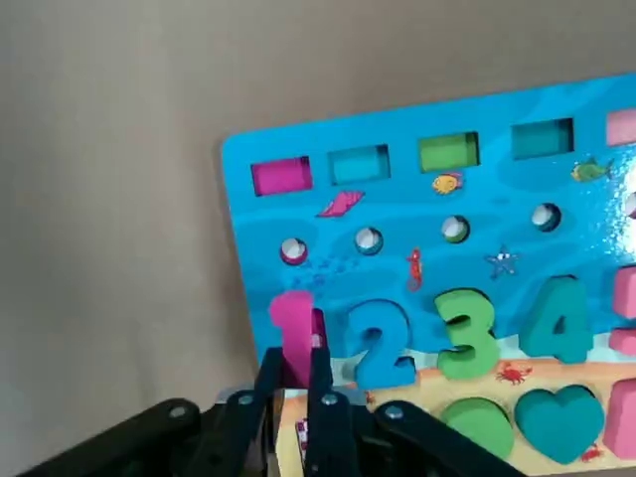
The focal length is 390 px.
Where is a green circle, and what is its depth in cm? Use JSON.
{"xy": [475, 417], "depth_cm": 17.3}
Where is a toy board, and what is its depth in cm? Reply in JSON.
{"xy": [447, 243], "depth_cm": 16.5}
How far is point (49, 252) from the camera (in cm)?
17.8
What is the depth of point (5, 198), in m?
0.175
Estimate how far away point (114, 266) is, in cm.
17.9
